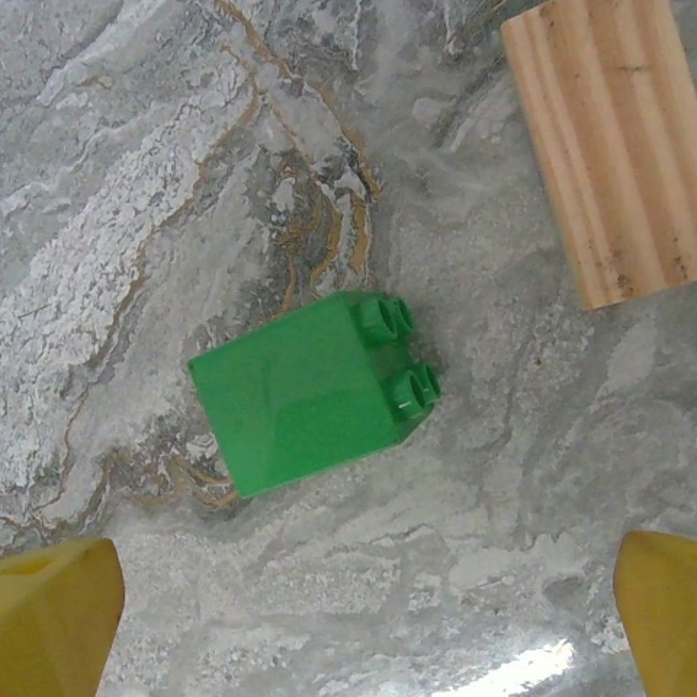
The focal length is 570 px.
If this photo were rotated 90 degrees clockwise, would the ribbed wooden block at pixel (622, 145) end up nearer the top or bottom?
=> Bottom
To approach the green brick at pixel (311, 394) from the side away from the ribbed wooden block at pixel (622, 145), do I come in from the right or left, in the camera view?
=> Left
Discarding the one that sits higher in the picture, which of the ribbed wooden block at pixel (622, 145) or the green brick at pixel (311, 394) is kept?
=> The green brick
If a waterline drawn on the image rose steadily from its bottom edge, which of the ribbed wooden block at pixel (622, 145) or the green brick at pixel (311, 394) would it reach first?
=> The green brick
